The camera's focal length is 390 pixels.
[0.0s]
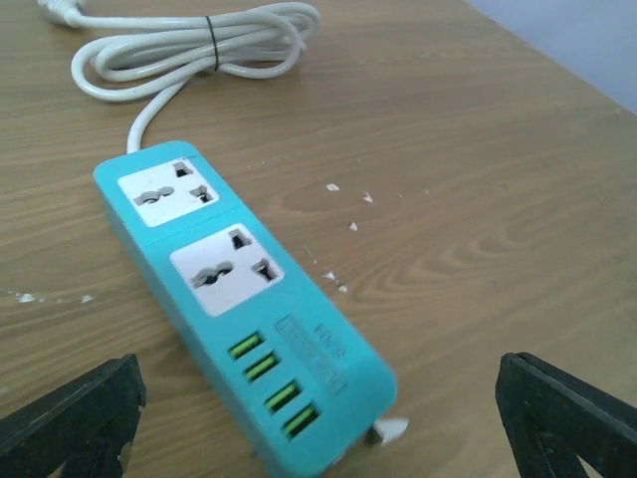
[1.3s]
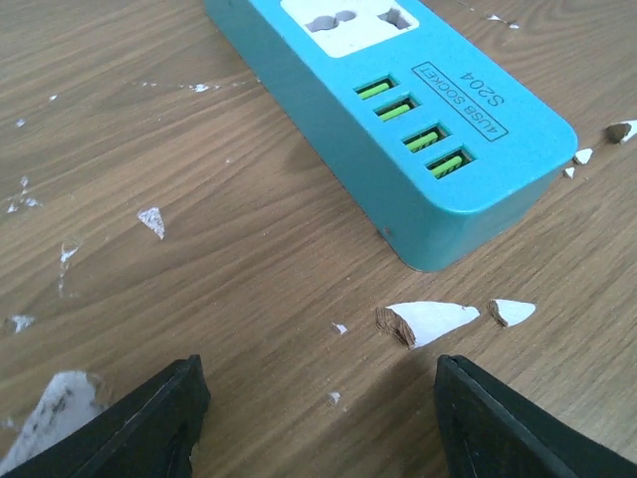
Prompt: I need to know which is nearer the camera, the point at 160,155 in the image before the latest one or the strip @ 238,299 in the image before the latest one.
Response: the strip @ 238,299 in the image before the latest one

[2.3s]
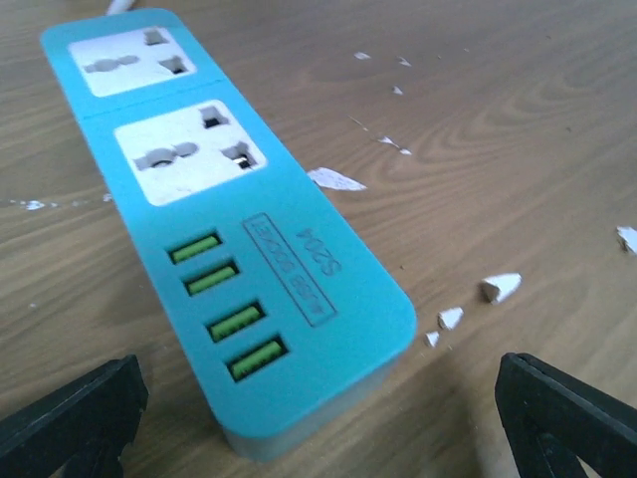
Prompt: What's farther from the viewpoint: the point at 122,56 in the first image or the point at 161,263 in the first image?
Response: the point at 122,56 in the first image

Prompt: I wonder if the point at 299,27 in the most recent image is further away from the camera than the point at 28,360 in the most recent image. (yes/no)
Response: yes

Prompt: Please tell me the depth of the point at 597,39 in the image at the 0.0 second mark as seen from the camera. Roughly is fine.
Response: ~425 mm

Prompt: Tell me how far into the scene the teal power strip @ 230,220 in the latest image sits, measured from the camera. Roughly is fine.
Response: ~98 mm

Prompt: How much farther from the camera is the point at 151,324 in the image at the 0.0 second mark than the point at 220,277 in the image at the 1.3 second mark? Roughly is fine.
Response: 53 mm

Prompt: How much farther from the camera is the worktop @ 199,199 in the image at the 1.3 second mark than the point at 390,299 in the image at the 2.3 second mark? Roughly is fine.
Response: 37 mm

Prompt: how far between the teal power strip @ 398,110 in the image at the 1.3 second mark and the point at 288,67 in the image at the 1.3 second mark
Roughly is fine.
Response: ~41 mm

